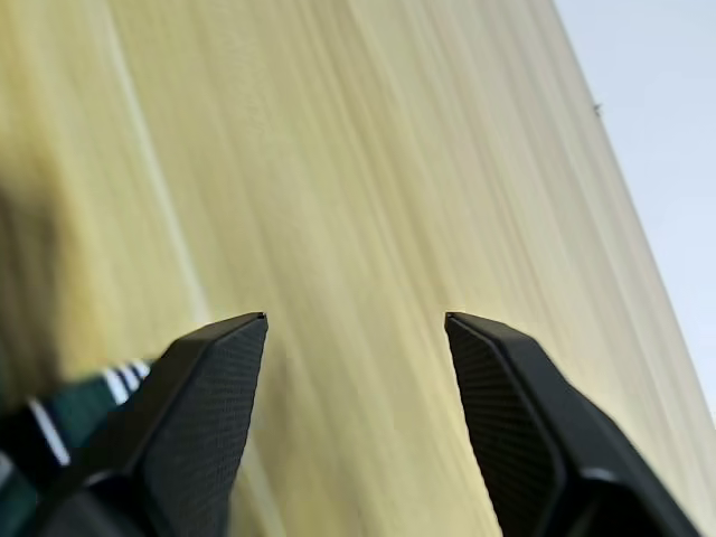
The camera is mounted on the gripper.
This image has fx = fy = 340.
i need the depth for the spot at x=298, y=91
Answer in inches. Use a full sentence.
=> Judging by eye, the spot at x=298, y=91 is 7.4 in from the camera.
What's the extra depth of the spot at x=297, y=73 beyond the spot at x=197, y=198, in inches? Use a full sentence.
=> The difference in camera distance, the spot at x=297, y=73 minus the spot at x=197, y=198, is 2.0 in.
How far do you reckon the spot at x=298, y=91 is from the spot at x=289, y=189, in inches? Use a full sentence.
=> The real-world distance between the spot at x=298, y=91 and the spot at x=289, y=189 is approximately 2.5 in.
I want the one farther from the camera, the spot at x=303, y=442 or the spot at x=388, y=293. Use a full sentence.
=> Between the spot at x=388, y=293 and the spot at x=303, y=442, the one that lies farther from the camera is the spot at x=388, y=293.
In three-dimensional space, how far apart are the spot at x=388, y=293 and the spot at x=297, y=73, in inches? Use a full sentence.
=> A straight line from the spot at x=388, y=293 to the spot at x=297, y=73 would be 5.3 in long.
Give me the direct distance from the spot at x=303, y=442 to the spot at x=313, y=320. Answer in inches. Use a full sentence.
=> Between the spot at x=303, y=442 and the spot at x=313, y=320, the distance is 2.0 in.
